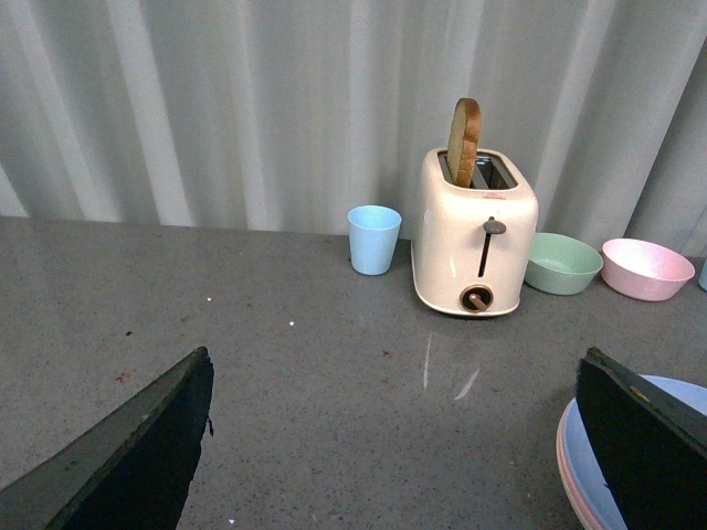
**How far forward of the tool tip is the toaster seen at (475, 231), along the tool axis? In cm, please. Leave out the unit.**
38.1

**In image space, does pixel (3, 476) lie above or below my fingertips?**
Below.

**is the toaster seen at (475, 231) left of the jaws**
No.

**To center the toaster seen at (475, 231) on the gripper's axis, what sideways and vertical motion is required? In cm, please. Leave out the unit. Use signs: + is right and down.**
13.1, 14.2

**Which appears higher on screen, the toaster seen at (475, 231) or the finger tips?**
The toaster seen at (475, 231).

